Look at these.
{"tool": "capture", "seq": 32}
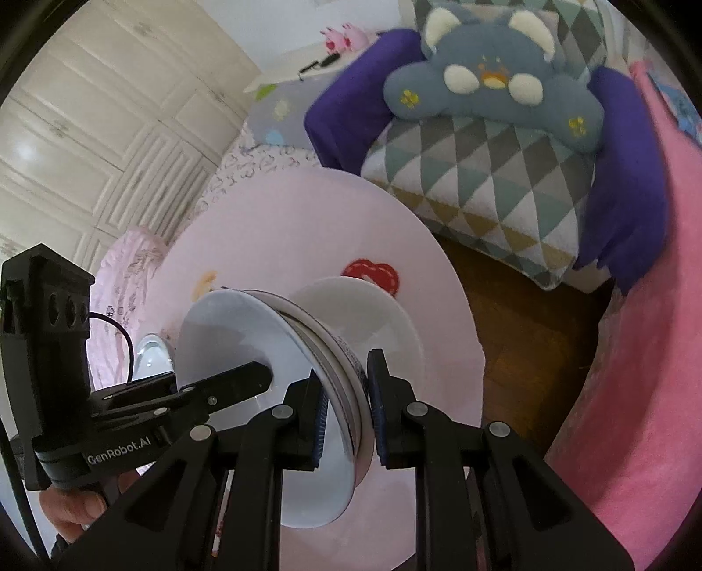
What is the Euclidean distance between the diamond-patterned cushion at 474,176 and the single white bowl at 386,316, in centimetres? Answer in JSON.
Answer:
{"estimate_cm": 55.8}
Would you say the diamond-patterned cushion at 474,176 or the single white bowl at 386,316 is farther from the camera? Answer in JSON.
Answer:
{"estimate": "diamond-patterned cushion"}
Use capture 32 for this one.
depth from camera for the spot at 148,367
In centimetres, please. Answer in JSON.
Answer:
{"estimate_cm": 33.2}
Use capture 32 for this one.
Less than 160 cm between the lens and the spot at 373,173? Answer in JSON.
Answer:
{"estimate": true}
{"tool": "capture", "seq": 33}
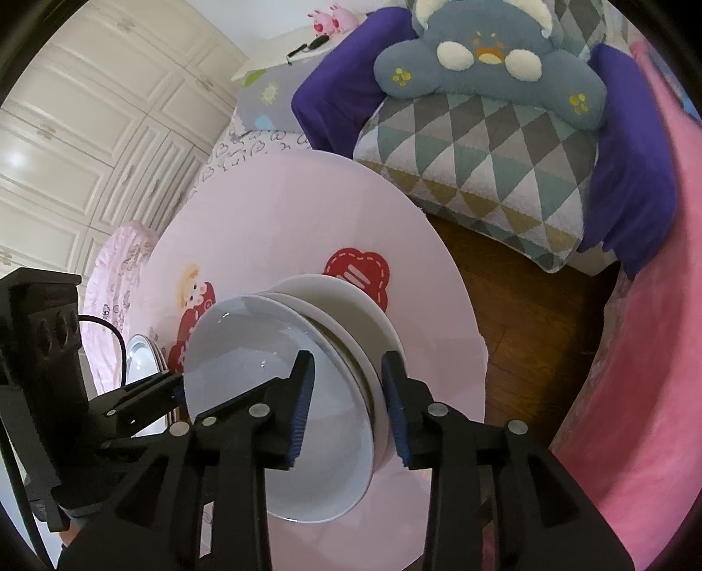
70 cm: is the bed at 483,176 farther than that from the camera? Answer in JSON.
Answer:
{"estimate": false}
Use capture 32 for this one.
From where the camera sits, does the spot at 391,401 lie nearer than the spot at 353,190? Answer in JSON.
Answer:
{"estimate": true}
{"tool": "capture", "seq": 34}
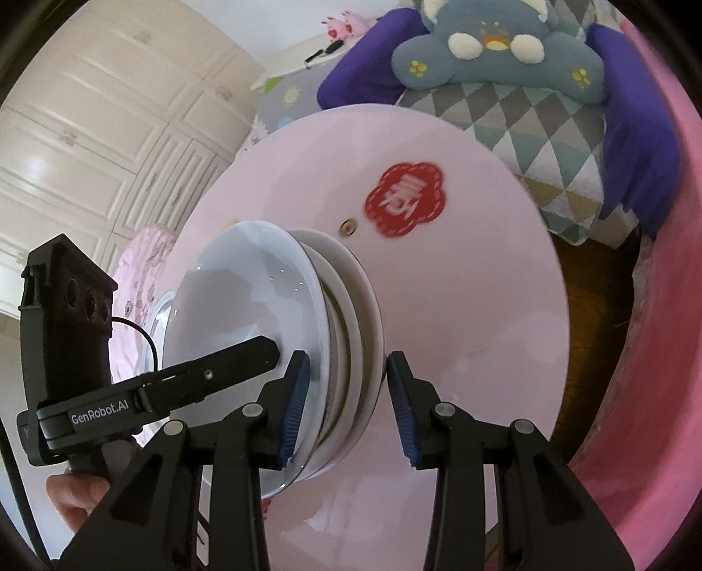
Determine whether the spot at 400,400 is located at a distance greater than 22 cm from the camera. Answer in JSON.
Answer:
{"estimate": false}
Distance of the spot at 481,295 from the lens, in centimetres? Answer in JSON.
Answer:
{"estimate_cm": 15.5}
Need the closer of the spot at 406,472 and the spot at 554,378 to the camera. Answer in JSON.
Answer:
{"estimate": "spot at 554,378"}
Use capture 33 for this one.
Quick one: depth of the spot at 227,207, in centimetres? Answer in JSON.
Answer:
{"estimate_cm": 32.3}
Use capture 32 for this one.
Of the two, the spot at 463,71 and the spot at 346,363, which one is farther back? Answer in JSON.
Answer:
{"estimate": "spot at 463,71"}
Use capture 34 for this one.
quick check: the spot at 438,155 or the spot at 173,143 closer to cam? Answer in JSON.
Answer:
{"estimate": "spot at 438,155"}
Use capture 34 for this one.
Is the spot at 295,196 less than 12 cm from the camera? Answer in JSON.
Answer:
{"estimate": false}
